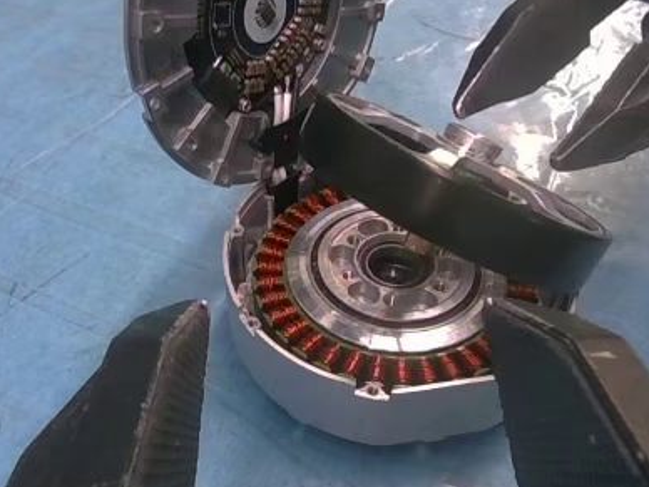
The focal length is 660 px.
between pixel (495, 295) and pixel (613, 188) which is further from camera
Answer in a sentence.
The more distant is pixel (613, 188).
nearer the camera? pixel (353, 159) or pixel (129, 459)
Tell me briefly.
Pixel (129, 459), by the look of it.
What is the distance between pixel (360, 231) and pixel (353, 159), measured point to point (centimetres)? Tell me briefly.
approx 4.6 cm
